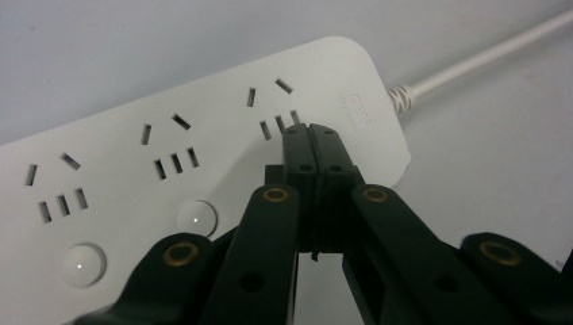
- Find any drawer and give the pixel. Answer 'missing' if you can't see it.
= missing
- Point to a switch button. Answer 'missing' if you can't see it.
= x=196, y=218
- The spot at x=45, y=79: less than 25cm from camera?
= Yes.
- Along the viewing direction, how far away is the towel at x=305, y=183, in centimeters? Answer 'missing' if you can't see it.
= missing
